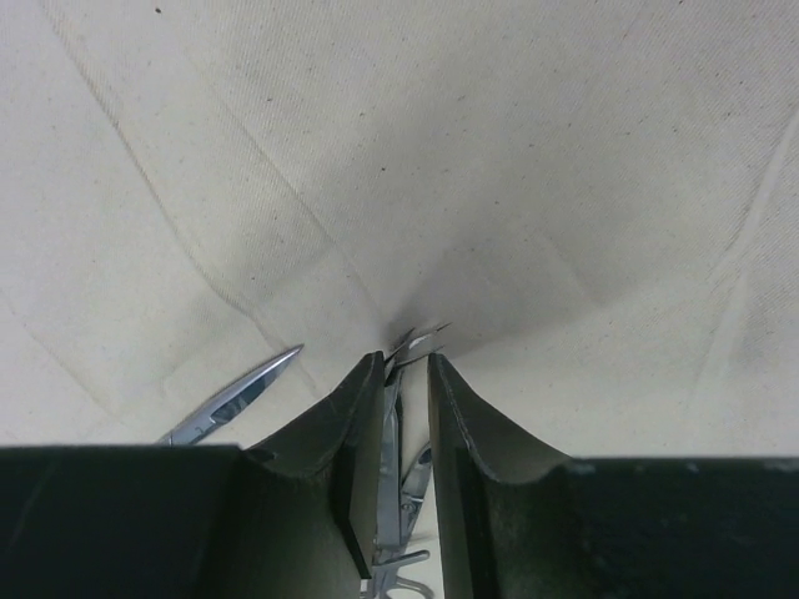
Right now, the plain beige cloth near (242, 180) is 7 centimetres from the gripper tips.
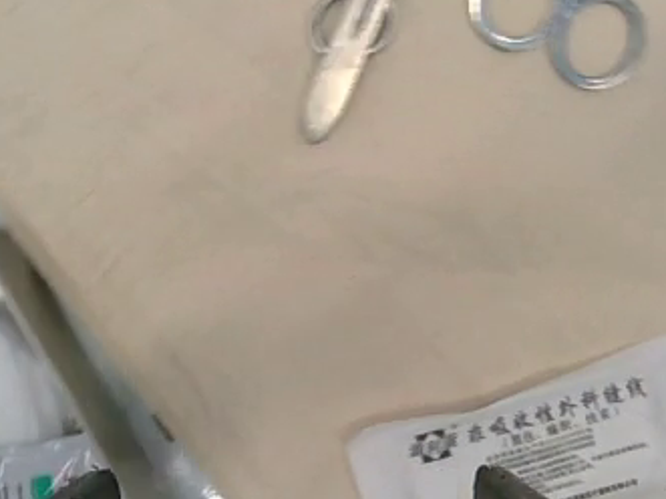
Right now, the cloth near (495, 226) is 13 centimetres from the gripper tips.
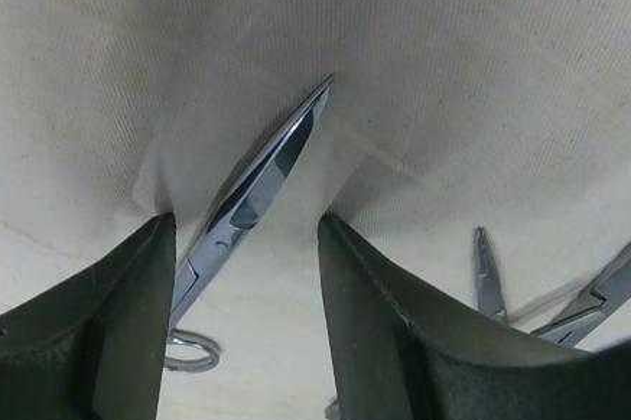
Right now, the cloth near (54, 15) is 7 centimetres from the gripper tips.
